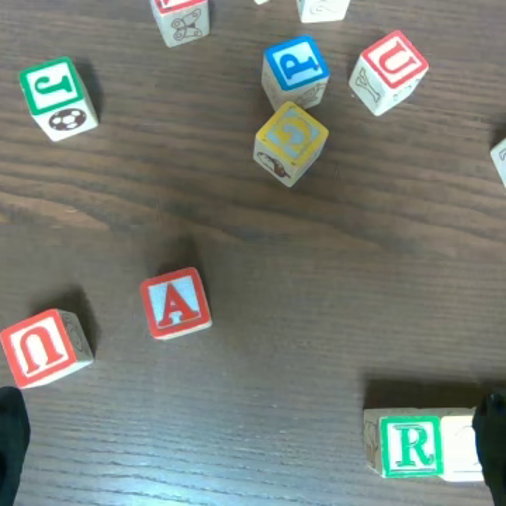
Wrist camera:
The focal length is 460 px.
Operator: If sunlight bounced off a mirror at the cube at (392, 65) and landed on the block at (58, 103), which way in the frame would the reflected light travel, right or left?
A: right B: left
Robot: B
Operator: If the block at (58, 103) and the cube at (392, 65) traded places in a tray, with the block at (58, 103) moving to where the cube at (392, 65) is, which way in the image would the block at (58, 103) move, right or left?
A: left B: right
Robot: B
